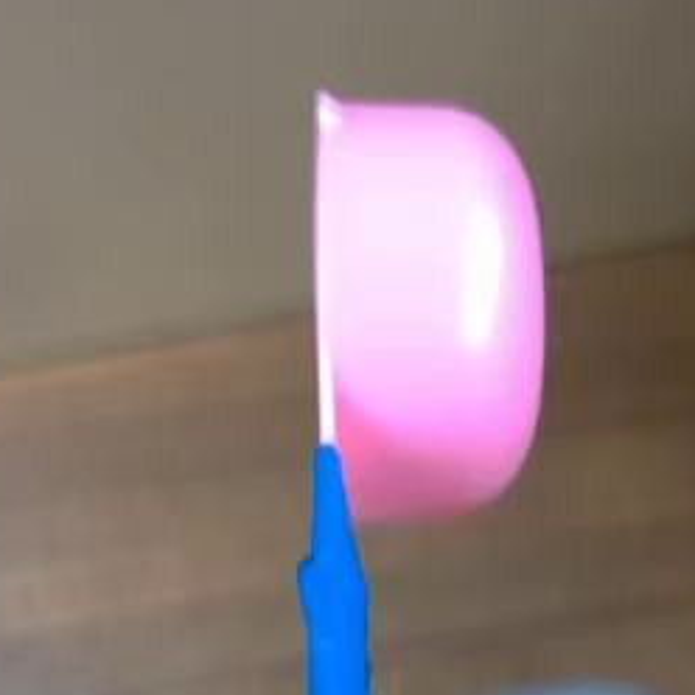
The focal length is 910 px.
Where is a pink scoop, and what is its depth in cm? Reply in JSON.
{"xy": [430, 259], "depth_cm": 13.3}
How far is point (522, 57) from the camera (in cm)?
46.6
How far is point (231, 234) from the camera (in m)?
0.528
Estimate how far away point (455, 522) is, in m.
0.522
